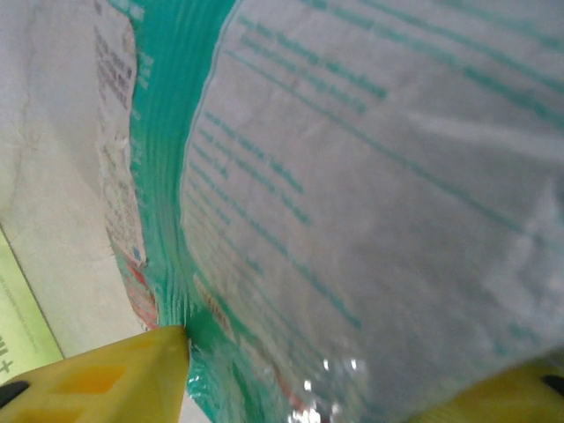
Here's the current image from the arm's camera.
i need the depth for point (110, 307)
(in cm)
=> 18.2 cm
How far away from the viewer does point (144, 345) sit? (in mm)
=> 77 mm
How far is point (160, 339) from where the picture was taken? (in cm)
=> 8.0 cm
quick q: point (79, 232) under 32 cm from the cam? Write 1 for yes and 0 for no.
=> 1
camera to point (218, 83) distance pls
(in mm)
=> 46 mm
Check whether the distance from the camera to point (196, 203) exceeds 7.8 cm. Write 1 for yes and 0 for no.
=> 0
